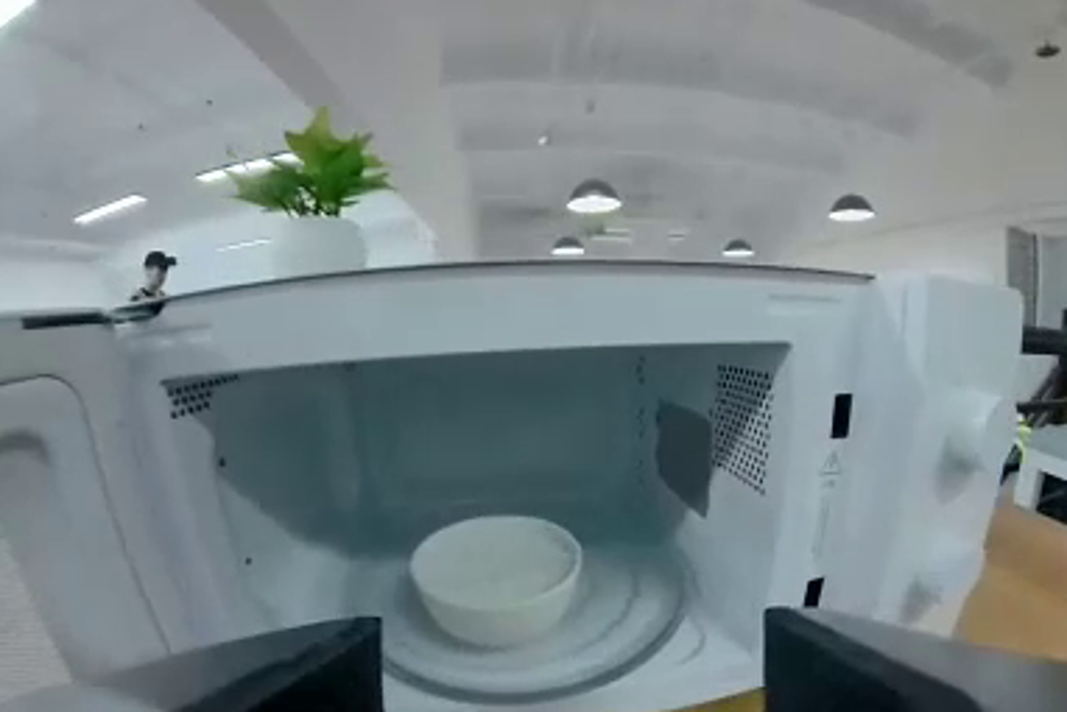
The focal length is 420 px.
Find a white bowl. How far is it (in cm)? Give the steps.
Pixel: (495, 576)
Endpoints: (414, 580), (582, 580)
Size in pixels = 582 - 414 = 168 px
Actual size ~ 9.6 cm
Distance from the camera = focal length * actual size / size in pixels = 420 * 9.6 / 168 = 24.0 cm
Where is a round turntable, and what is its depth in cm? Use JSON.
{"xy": [643, 638], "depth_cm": 23.4}
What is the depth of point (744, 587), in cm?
23.3
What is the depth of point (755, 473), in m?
0.222
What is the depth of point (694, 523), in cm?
30.9
